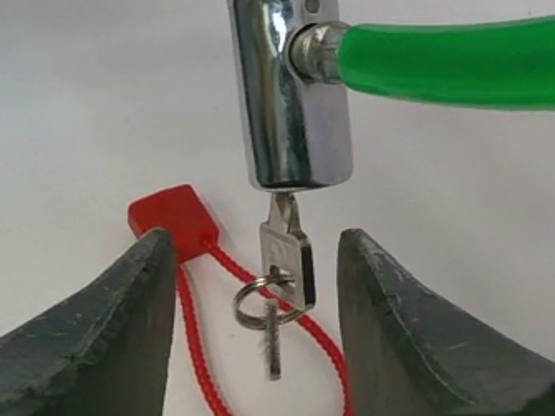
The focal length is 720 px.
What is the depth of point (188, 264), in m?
0.334
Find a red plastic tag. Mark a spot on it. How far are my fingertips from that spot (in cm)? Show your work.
Where the fingertips would meet: pixel (252, 242), depth ≈ 14.9 cm
Red plastic tag: pixel (189, 221), depth ≈ 32.9 cm
Ahead = object depth - fingertip depth = 32.9 - 14.9 = 18.0 cm
Right of the fingertips ≈ -3.0 cm
Down from the fingertips ≈ 1.2 cm
Distance = √(ahead² + right² + down²) = √(18.0² + (-3.0)² + 1.2²) = 18.3 cm
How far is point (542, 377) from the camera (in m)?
0.072
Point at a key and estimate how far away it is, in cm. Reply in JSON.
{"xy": [287, 254], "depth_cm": 14.3}
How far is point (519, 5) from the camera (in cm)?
56.2
